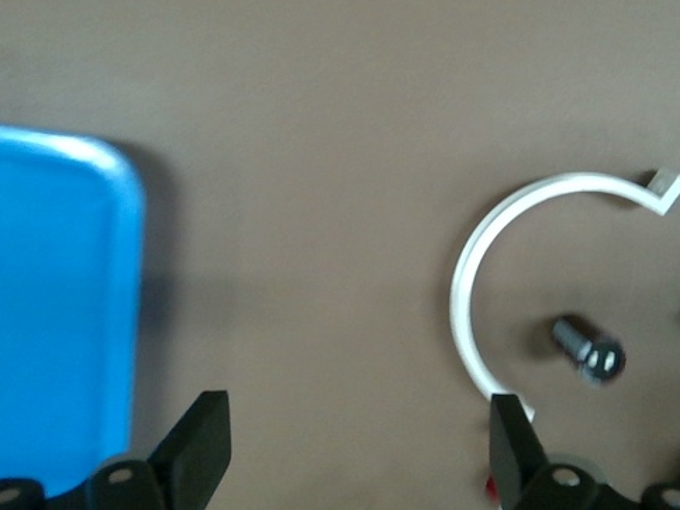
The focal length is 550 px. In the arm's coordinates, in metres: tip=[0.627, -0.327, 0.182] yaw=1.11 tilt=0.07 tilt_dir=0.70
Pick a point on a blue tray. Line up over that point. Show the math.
Blue tray: at (40, 209)
Spot straight below the gripper: (359, 291)
Gap right in the picture ~ -0.193 m
Gap up in the picture ~ 0.057 m
Picture right, in the arm's axes = (cos(yaw), sin(yaw)) = (cos(1.11), sin(1.11)) = (0.445, 0.896)
Picture up, in the arm's axes = (-sin(yaw), cos(yaw)) = (-0.896, 0.445)
Move = gap right * picture right + gap up * picture up = -0.193 * (0.445, 0.896) + 0.057 * (-0.896, 0.445) = (-0.137, -0.148) m
Goal = tip + move = (0.627, -0.327) + (-0.137, -0.148) = (0.490, -0.475) m
Distance to move = sqrt((-0.137)**2 + (-0.148)**2) = 0.202 m
Lined up already (within 0.02 m)? 0.202 >= 0.02, so no
